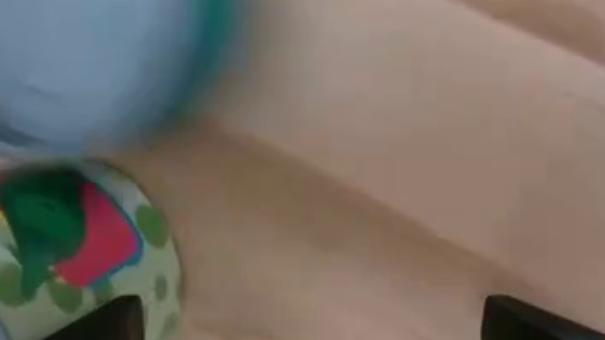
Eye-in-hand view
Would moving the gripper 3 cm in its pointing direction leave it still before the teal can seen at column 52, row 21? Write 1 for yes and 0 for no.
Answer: 0
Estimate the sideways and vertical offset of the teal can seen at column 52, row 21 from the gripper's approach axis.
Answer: In the gripper's own frame, pointing the fingers straight at the teal can seen at column 52, row 21 calls for a shift of 5.0 cm left and 5.4 cm up.
